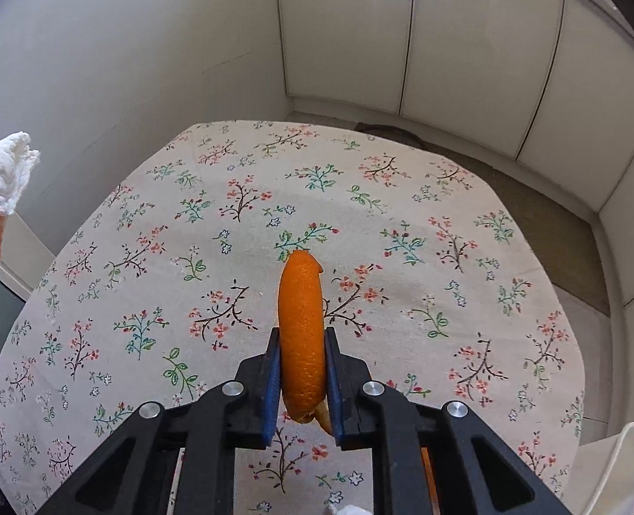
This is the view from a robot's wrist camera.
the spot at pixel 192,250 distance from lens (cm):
22
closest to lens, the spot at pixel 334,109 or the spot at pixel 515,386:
spot at pixel 515,386
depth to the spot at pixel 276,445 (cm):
14
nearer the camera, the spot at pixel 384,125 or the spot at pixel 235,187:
spot at pixel 235,187
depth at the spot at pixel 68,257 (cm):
23
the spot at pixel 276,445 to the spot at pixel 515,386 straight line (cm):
18
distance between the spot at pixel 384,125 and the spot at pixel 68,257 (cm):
89
